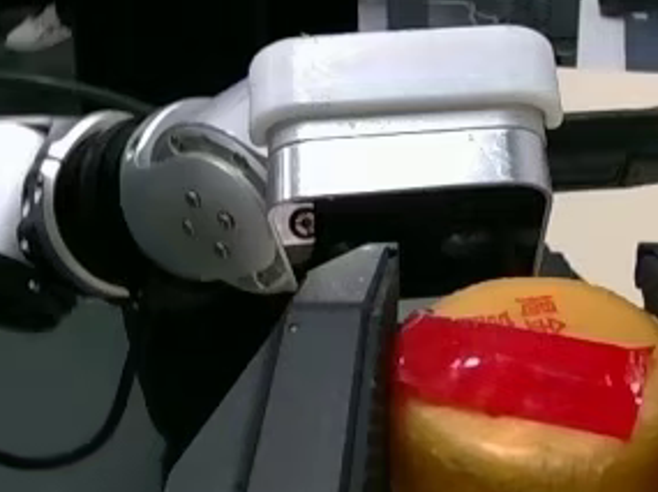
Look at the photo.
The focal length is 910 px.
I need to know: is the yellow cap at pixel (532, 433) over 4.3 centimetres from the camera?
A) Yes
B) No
A)

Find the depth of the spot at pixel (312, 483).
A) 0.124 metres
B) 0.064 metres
B)

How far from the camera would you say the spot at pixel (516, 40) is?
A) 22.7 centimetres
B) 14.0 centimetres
B)

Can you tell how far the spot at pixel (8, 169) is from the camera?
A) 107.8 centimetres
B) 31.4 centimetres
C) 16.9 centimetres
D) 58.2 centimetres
B)

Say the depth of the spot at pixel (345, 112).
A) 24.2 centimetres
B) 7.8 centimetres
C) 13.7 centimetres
C)

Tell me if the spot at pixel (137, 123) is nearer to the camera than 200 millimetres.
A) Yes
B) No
B)

